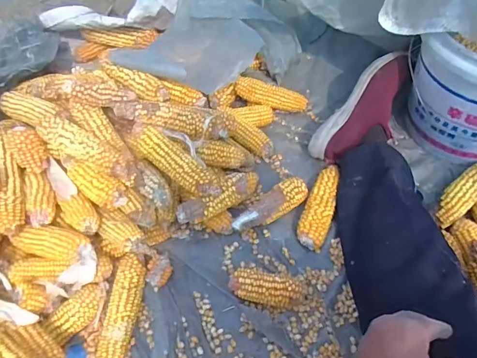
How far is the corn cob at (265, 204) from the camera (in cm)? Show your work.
Opposite edges: (235, 230), (305, 183)
Physical span ≈ 15.0 cm
Span in the image = √((305 - 235)² + (230 - 183)²) = 84 px
Focal length ≈ 380 px
Depth = focal length × physical span / span in the image = 380 × 15.0 / 84 = 67.9 cm
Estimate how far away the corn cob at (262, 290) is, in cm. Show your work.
Opposite edges: (229, 280), (304, 296)
Physical span ≈ 12.2 cm
Span in the image = √((304 - 229)² + (296 - 280)²) = 77 px
Depth = focal length × physical span / span in the image = 380 × 12.2 / 77 = 60.2 cm
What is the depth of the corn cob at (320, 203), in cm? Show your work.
Opposite edges: (336, 166), (305, 247)
Physical span ≈ 15.4 cm
Span in the image = √((336 - 305)² + (247 - 166)²) = 87 px
Depth = focal length × physical span / span in the image = 380 × 15.4 / 87 = 67.3 cm
